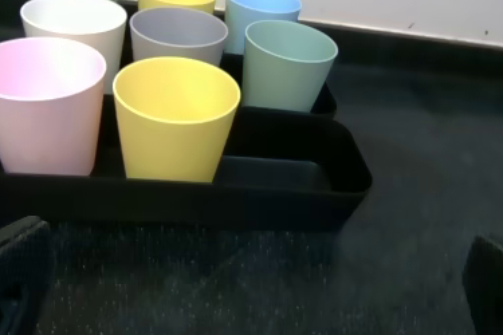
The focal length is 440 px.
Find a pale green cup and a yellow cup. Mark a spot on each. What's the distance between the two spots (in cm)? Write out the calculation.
Pale green cup: at (286, 59), depth ≈ 31.5 cm
Yellow cup: at (175, 91), depth ≈ 29.0 cm
Difference across the image ≈ 8.1 cm
Depth difference = 31.5 - 29.0 = 2.5 cm
Total distance = √(difference across the image² + depth difference²) = √(8.1² + 2.5²) = 8.5 cm
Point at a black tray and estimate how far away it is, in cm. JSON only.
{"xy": [306, 157], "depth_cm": 34.9}
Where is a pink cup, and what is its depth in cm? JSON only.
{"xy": [35, 75], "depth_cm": 28.1}
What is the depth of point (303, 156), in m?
0.35
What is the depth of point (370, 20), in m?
0.50
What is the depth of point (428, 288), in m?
0.27
